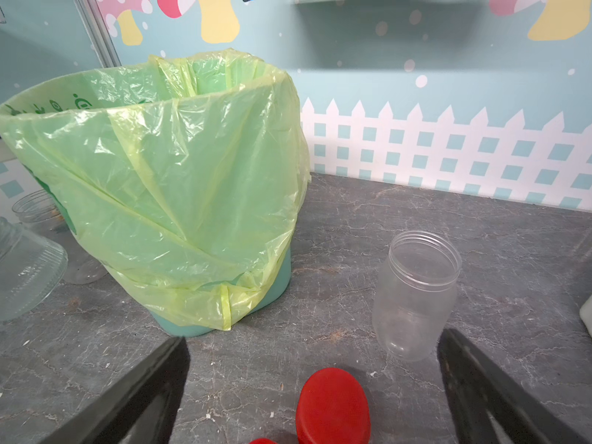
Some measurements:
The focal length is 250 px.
Give me the range from the camera to the green bag near (166, 148). 6 inches
Width of the green bag near (166, 148) please. 8 inches
Please tell me the depth of the red lid near (333, 410) as seen from the camera. 9 inches
Report the point-to-point distance between the green bag near (166, 148) and the red lid near (333, 410). 10 inches
what length is the green bag near (166, 148) 12 inches
